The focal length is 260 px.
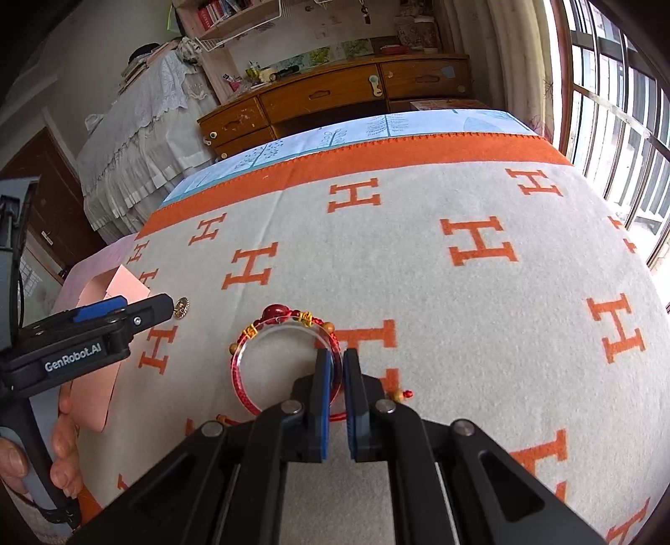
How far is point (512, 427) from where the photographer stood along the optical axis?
0.09 meters

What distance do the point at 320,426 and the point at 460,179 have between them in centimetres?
21.9

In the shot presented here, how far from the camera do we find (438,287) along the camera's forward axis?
14.1cm

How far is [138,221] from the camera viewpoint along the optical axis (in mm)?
1277

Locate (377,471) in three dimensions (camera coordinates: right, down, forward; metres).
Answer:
(0.019, 0.083, 0.094)

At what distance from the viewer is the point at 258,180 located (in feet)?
0.98

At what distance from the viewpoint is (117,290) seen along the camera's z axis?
7.52 inches

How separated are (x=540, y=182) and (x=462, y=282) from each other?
0.15m

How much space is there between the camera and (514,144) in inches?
8.29

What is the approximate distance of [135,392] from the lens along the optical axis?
15.8cm

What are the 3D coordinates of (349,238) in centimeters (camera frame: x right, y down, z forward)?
(1.0, -3.7, 18.6)

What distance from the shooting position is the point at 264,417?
69 mm

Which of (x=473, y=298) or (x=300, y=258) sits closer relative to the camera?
(x=473, y=298)

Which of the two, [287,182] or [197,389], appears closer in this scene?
[197,389]

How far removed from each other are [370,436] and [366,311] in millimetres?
85

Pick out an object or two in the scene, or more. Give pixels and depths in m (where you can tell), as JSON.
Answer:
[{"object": "red cord bracelet", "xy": [277, 312]}, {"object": "brooch", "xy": [181, 307], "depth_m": 0.197}, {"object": "clear bangle", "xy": [251, 348]}]

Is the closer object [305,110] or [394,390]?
[394,390]

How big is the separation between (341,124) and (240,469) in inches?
17.38
